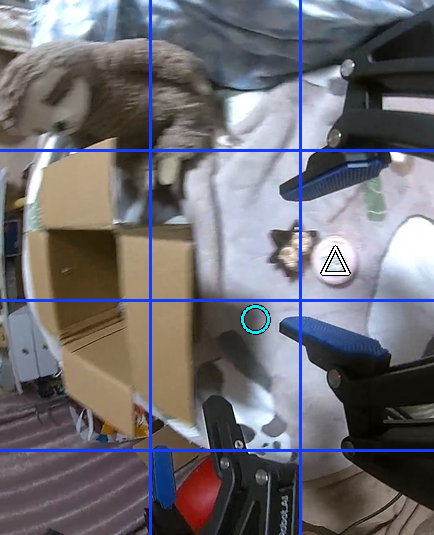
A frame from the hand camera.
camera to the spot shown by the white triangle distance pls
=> Roughly 25.2 centimeters.
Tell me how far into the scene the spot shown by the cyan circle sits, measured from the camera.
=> Depth: 30.9 centimeters.
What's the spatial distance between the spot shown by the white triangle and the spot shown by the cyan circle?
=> Around 12.1 centimeters.
